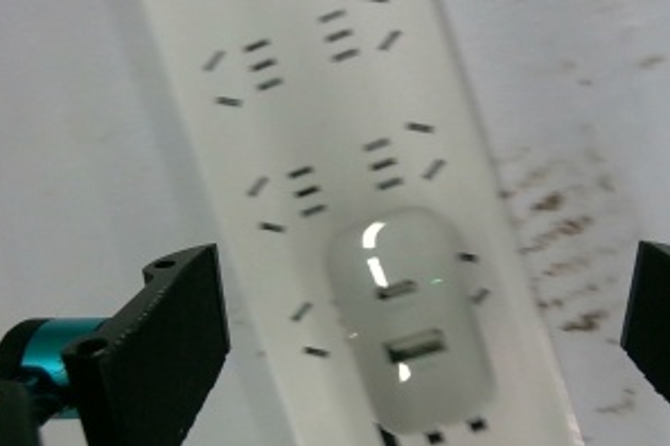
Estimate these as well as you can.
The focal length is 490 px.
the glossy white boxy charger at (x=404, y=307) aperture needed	0.039 m
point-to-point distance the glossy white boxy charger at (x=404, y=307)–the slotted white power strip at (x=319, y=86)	0.074 m
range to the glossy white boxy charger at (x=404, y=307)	0.153 m
